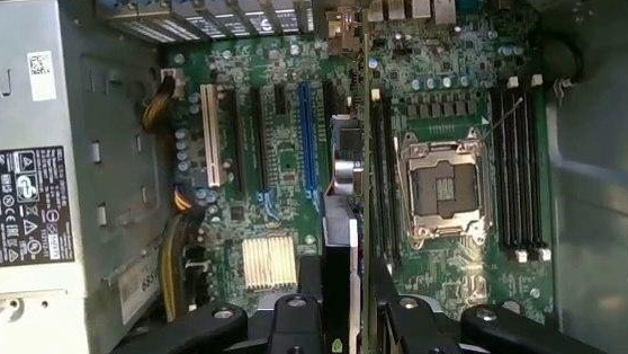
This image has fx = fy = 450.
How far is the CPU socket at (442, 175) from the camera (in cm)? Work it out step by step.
Actual size ≈ 8.0 cm
Edge pixels: (440, 143), (448, 235)
Size in pixels = √((448 - 440)² + (235 - 143)²) = 92 px
Distance from the camera = focal length × actual size / size in pixels = 450 × 8.0 / 92 = 39.1 cm
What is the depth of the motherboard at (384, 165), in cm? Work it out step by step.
Actual size ≈ 32.1 cm
Edge pixels: (175, 181), (546, 154)
Size in pixels = √((546 - 175)² + (181 - 154)²) = 372 px
Distance from the camera = focal length × actual size / size in pixels = 450 × 32.1 / 372 = 38.8 cm
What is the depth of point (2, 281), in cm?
24.5
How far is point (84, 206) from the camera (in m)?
0.250
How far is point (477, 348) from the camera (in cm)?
10.3
